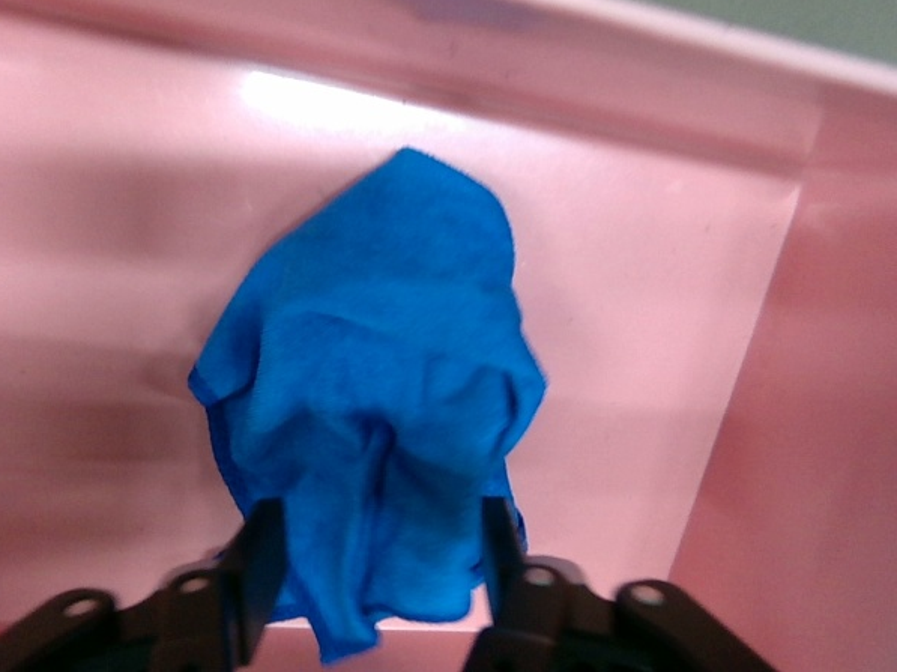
Seen from the hand camera, aiming at the pink bin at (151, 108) calls for a shift up.
In the photo, the pink bin is found to the left of the gripper.
Along its own axes, the gripper should go toward the fabric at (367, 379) by 0.6 centimetres to the left and 3.5 centimetres up.
Seen from the camera, the fabric lies at a depth of 18.8 centimetres.
